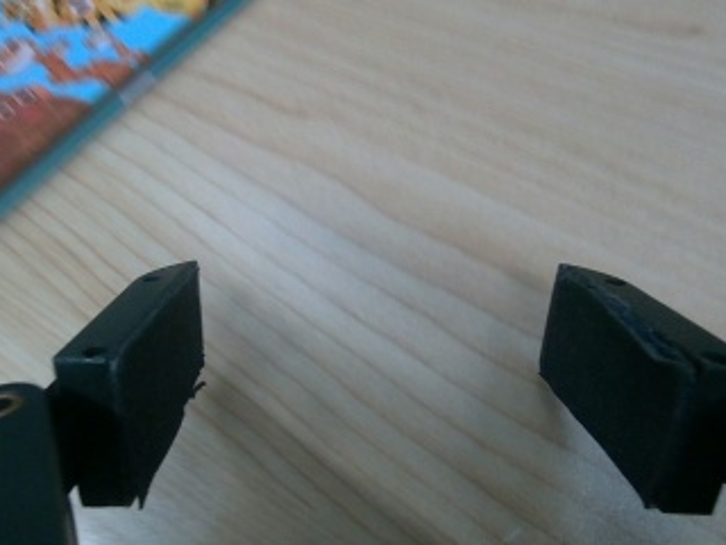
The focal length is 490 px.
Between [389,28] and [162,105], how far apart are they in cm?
7.9

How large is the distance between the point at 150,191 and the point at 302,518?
0.093 meters

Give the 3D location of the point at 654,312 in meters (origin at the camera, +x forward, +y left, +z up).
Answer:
(0.075, -0.042, -0.006)

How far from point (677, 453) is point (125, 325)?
7.5 cm

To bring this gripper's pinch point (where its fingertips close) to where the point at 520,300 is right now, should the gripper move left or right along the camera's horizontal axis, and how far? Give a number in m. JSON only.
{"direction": "right", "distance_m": 0.037}

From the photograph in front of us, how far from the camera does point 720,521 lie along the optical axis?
3.28 inches

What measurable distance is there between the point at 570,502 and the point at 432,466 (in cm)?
2.7

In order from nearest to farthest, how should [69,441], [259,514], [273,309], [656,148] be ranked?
[69,441]
[259,514]
[273,309]
[656,148]

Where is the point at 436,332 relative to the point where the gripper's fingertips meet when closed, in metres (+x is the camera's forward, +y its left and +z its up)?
(0.001, -0.017, -0.007)

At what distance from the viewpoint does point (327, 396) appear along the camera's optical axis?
10.7 centimetres

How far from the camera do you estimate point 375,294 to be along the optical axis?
119 millimetres

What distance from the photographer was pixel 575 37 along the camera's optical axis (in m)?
0.164

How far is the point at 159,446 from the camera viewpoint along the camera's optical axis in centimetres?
7.3

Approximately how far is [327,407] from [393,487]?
21 millimetres

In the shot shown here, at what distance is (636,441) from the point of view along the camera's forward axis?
72 millimetres

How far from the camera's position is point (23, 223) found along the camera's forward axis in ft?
0.420

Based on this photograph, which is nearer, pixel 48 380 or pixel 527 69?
pixel 48 380

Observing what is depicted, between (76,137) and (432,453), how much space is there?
0.128 metres

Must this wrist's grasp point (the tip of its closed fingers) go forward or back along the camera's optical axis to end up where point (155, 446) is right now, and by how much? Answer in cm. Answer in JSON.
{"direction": "back", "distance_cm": 4.1}

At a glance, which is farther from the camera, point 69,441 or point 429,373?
point 429,373

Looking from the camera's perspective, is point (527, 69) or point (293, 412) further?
point (527, 69)

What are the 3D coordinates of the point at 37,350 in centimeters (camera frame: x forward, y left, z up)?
(11.1, 7.7, -1.9)

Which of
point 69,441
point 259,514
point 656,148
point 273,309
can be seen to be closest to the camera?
point 69,441

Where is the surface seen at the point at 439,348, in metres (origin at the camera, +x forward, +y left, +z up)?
(0.112, -0.017, -0.017)

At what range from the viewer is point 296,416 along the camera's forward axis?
0.105 meters

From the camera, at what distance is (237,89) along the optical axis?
6.00 inches

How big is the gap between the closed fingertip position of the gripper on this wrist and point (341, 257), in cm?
1.6
